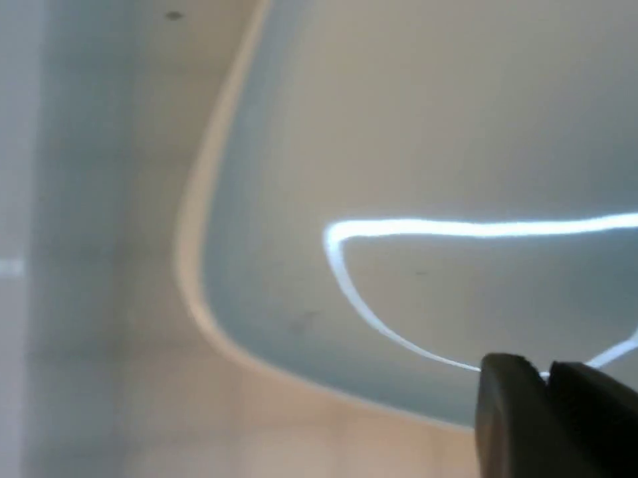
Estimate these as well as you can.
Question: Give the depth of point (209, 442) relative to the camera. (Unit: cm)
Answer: 24.9

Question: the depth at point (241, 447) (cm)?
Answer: 25.2

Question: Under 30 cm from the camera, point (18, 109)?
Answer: yes

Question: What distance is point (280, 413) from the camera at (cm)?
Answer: 25.7

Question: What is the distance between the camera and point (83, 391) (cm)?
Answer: 23.7

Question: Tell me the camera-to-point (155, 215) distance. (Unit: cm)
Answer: 25.1

